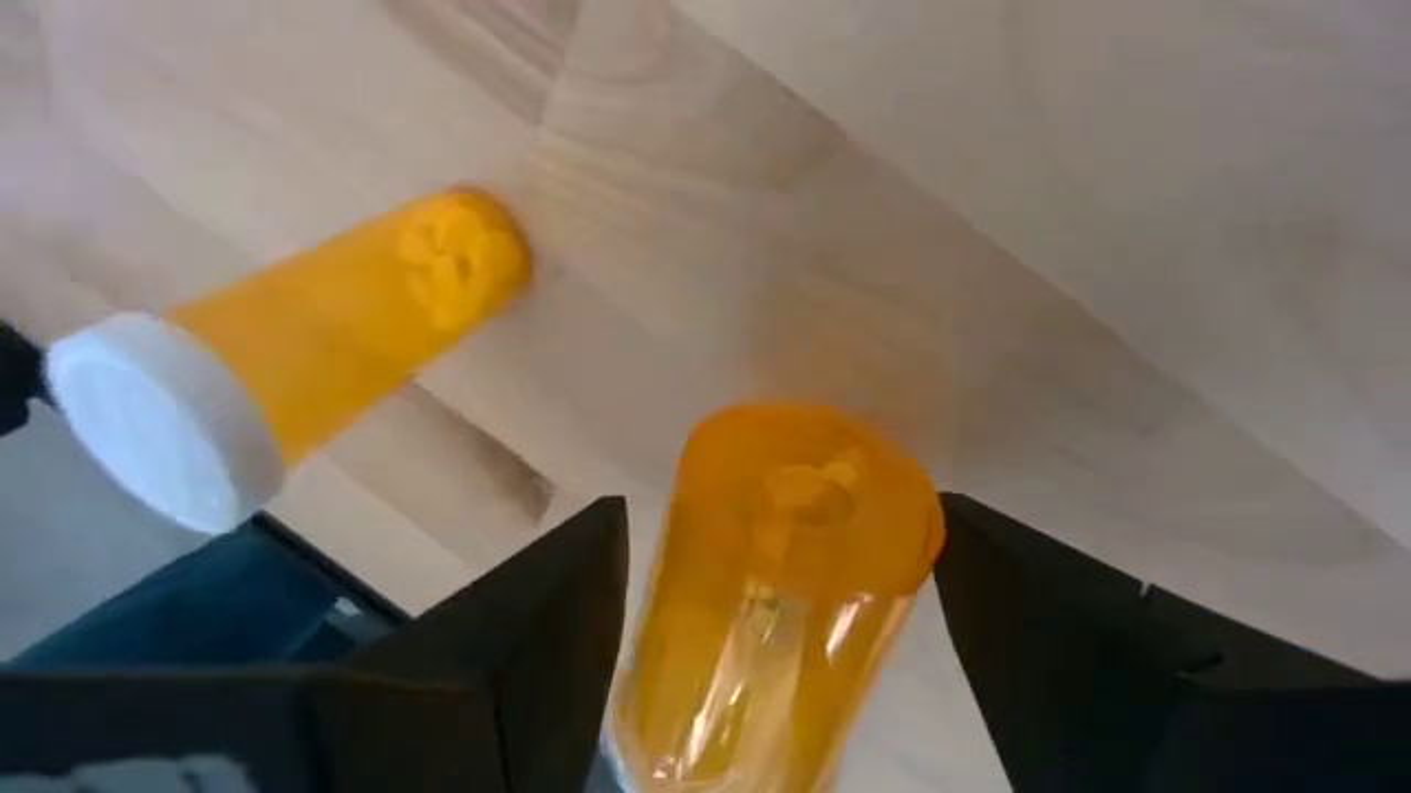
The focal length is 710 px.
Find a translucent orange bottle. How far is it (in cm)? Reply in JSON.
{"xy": [805, 529], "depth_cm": 10.2}
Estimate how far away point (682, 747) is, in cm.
11.0
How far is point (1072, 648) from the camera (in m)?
0.070
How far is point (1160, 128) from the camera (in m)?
0.079
